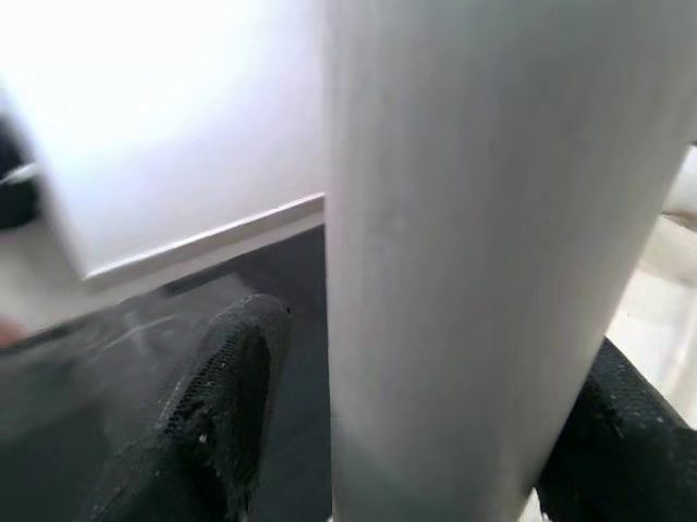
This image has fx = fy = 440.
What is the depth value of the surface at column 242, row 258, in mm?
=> The depth is 324 mm.
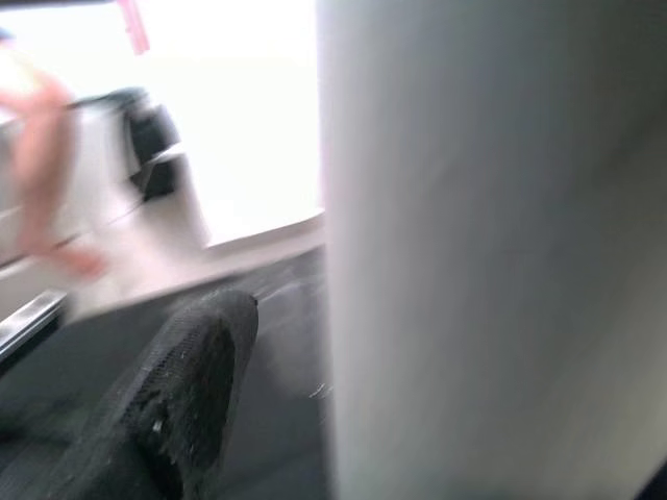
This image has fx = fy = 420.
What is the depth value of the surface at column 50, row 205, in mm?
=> The depth is 825 mm.
